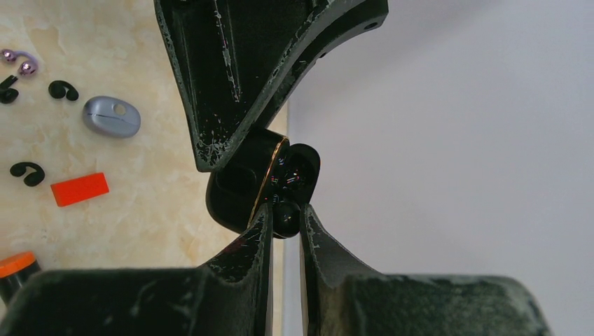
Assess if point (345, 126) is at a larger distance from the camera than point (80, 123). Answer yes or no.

yes

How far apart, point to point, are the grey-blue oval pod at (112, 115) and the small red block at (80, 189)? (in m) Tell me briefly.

~0.091 meters

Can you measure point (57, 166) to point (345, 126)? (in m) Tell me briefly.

~0.510 meters

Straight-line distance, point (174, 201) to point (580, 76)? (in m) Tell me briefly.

0.655 meters or so.

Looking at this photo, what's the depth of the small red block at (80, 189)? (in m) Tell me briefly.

Somewhere near 0.338 meters.

